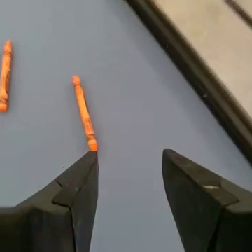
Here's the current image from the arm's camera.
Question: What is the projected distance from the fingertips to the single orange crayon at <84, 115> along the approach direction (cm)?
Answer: 12.4 centimeters.

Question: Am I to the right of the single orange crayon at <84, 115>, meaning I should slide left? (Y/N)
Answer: Y.

